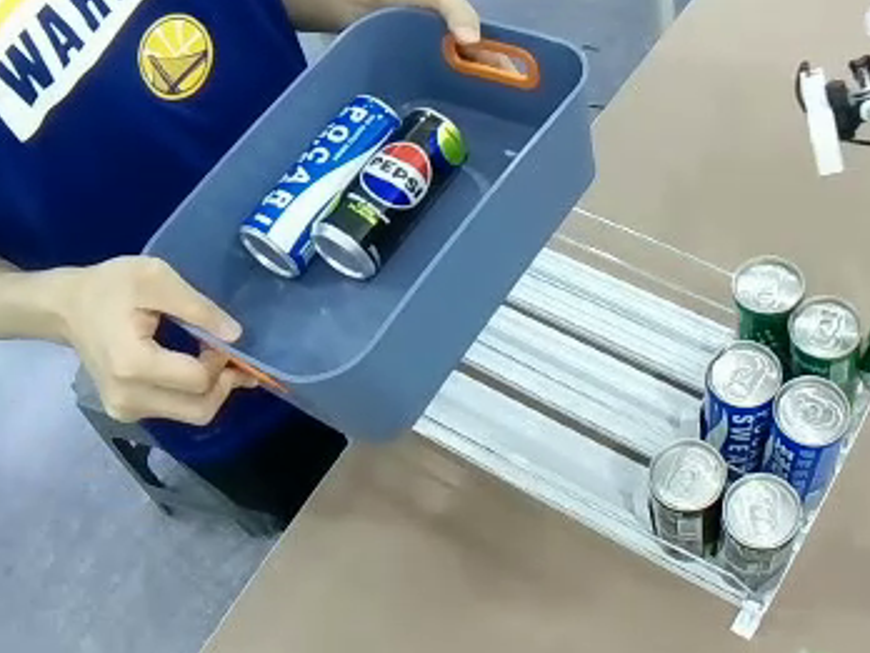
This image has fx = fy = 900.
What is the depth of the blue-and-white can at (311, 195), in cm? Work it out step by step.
True size: about 14.2 cm
Endpoints: (260, 264), (383, 100)
Size in pixels = sqrt((383 - 260)^2 + (264 - 100)^2) = 205 px
Distance = focal length * true size / size in pixels = 900 * 14.2 / 205 = 62.3 cm
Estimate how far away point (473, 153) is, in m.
0.626
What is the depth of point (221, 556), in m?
1.733
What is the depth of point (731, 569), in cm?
63.4
